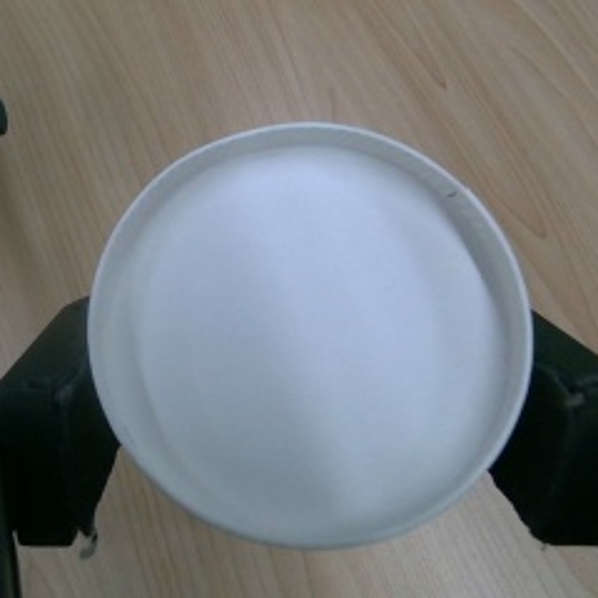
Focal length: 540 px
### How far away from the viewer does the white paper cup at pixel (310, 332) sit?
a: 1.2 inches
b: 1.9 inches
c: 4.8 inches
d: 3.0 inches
d

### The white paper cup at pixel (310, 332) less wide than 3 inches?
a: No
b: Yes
b

